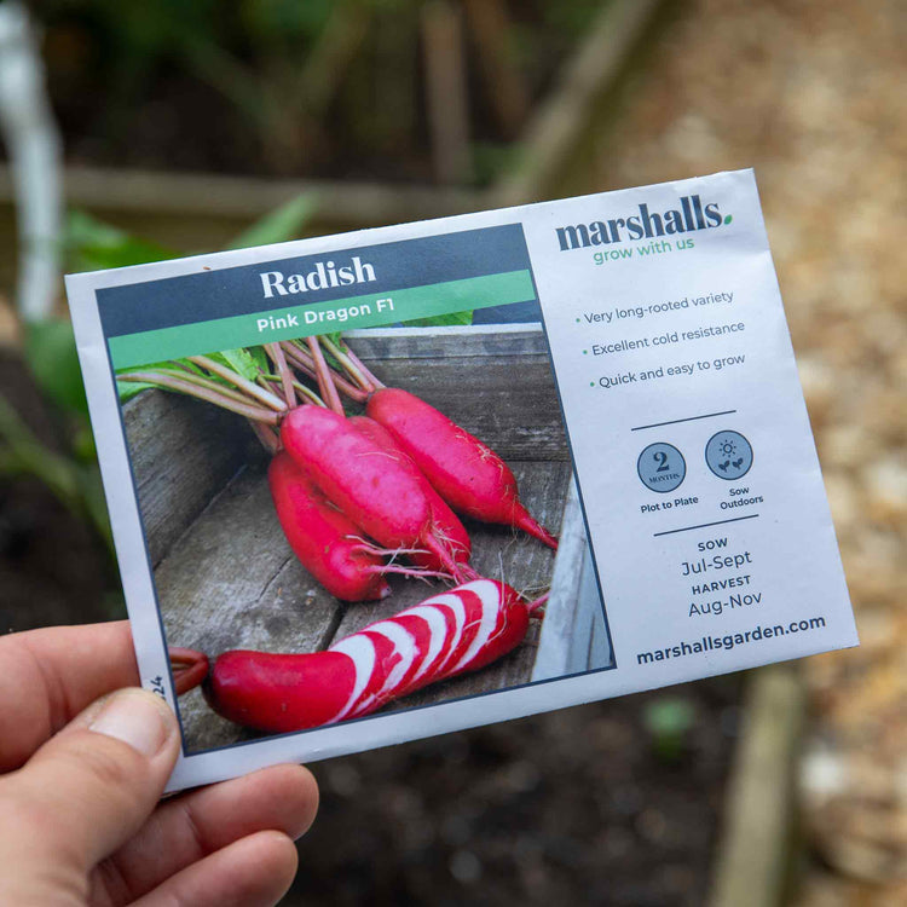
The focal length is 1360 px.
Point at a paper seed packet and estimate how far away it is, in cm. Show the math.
Pixel: (466, 473)
Endpoints: (115, 515), (804, 425)
Span in pixels = √((804 - 115)² + (515 - 425)²) = 695 px
Actual span ≈ 15.2 cm
Distance from the camera = focal length · actual span / span in pixels = 1360 · 15.2 / 695 = 29.7 cm
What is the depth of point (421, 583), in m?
0.301
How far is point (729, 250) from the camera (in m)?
0.300
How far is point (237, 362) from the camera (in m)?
0.294
